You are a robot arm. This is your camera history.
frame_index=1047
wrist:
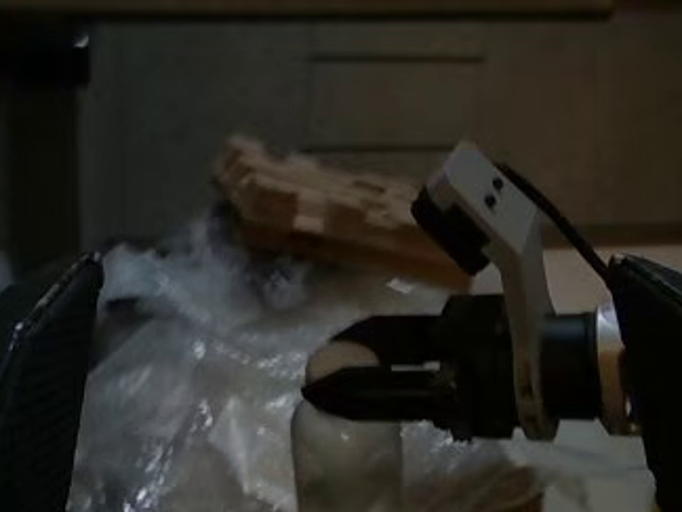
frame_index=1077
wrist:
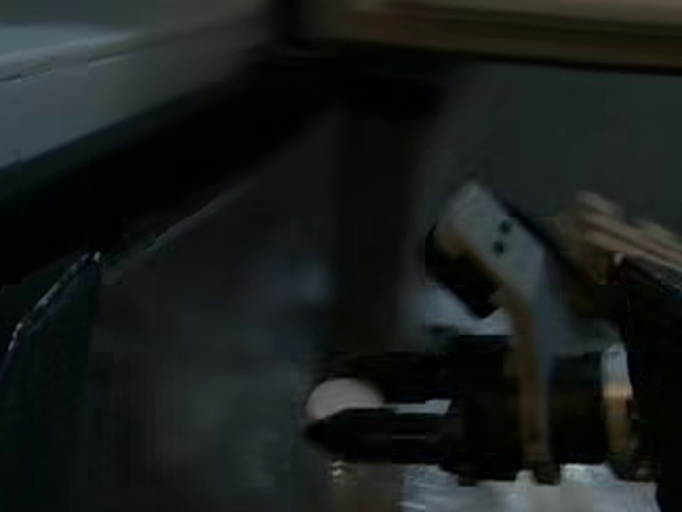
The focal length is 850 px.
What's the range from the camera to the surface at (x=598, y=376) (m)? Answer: About 0.410 m
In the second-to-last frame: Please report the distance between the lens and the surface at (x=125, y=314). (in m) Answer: About 1.008 m
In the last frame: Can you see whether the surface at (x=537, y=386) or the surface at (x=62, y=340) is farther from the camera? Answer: The surface at (x=537, y=386)
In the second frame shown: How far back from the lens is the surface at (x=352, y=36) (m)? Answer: About 0.623 m
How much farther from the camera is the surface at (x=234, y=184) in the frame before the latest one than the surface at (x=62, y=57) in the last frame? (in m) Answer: 0.663 m
